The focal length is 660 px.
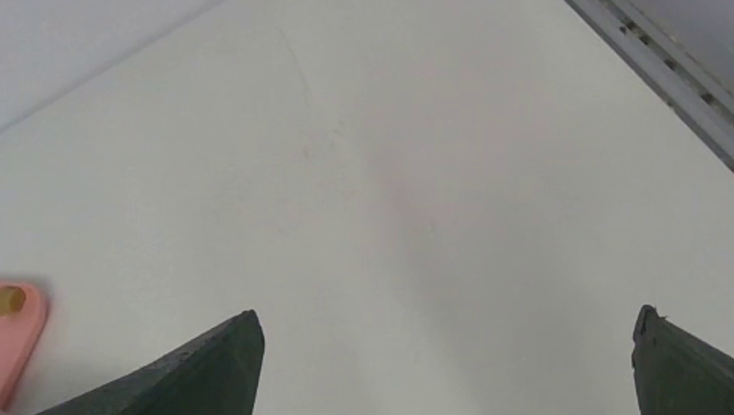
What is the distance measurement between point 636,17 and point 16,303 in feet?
1.84

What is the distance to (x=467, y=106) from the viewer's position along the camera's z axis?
50.9 centimetres

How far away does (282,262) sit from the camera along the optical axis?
19.60 inches

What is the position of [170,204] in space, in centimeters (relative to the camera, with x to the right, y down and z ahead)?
(-16.2, -0.1, 57.7)

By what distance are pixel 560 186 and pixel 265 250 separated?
0.22 metres

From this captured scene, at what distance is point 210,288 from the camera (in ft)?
1.68

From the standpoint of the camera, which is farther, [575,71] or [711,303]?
[575,71]

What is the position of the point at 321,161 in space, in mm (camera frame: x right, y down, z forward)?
(-34, -36, 537)

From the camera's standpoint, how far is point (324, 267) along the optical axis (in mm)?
480

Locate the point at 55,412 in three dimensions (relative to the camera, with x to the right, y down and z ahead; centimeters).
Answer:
(-4.3, 2.9, 9.5)

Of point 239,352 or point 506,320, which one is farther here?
point 506,320

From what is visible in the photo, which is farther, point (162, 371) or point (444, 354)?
point (444, 354)

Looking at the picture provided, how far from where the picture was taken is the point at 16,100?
0.72 metres

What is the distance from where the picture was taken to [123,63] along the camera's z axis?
0.71 metres

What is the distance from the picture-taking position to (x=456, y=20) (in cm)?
56.5

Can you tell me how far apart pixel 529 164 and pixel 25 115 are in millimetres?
542

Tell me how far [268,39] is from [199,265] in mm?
237

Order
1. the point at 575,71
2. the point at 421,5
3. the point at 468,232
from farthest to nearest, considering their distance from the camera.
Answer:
the point at 421,5 → the point at 575,71 → the point at 468,232

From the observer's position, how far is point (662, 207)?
0.40 metres

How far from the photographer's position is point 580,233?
0.41m

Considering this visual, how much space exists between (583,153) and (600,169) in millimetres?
18

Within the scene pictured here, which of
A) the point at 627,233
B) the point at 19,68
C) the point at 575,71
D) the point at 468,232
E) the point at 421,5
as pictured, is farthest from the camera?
the point at 19,68

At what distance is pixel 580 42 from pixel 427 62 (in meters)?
0.12
